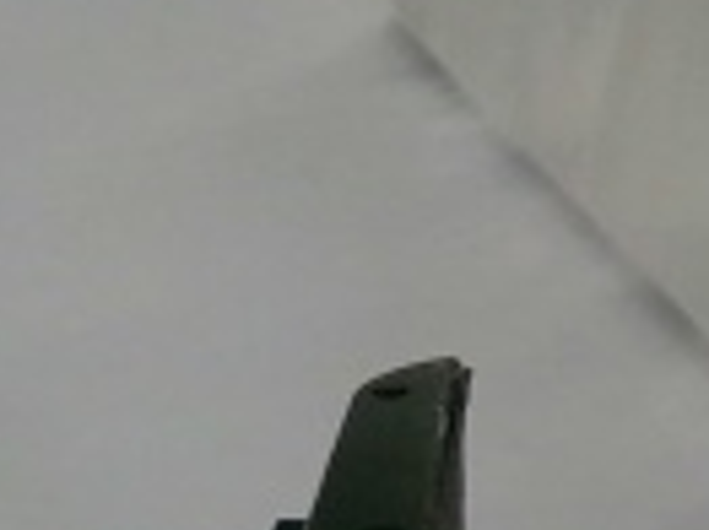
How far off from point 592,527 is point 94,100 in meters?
0.13

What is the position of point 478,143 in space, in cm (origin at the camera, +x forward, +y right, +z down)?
(23.5, 2.5, -2.4)

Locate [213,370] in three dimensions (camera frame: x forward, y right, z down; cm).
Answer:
(19.1, -2.2, 1.7)

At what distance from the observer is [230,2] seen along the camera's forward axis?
26.5 cm

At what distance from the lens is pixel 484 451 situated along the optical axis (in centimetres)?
18.1

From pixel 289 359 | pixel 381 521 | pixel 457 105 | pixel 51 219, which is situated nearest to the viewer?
pixel 381 521

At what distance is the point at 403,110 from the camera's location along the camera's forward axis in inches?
9.51

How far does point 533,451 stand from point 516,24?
0.08 metres

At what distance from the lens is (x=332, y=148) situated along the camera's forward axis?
232 millimetres

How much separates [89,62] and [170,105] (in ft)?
0.07

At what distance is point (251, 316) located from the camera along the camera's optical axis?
200mm

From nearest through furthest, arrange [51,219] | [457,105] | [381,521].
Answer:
[381,521] < [51,219] < [457,105]

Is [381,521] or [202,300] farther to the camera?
[202,300]

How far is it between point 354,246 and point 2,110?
0.241ft

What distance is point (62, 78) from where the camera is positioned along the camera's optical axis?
0.24 m

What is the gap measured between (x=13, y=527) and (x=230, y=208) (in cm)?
7.3

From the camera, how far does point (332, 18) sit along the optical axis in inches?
10.35

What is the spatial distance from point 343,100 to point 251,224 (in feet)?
0.13

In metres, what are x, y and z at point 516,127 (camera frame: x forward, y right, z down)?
(0.224, 0.031, -0.026)

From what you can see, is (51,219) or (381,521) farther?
(51,219)

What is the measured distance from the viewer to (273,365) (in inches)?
7.56

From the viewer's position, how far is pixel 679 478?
0.585 ft
